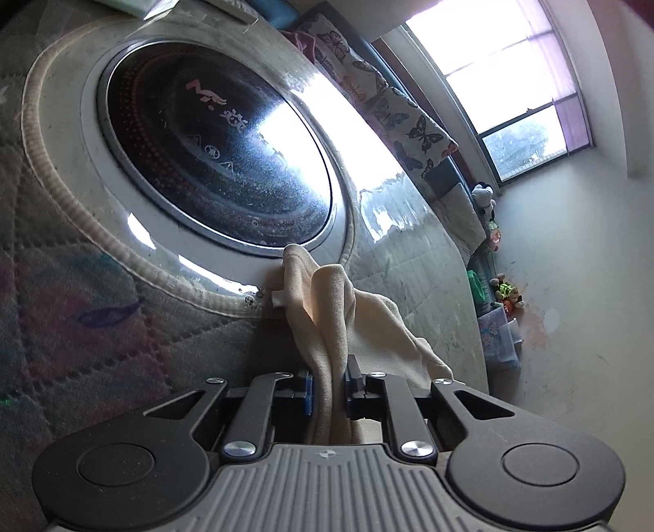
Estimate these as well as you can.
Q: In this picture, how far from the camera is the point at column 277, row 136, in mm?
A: I'd estimate 248 millimetres.
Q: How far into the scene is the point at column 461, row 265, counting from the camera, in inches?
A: 27.3 inches from the camera.
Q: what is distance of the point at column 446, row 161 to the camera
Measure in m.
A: Looks like 1.861 metres.
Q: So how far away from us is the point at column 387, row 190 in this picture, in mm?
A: Approximately 430 millimetres.
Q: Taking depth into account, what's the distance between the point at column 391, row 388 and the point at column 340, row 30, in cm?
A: My estimate is 183.9 centimetres.
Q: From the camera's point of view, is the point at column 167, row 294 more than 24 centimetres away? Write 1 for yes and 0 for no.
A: 0
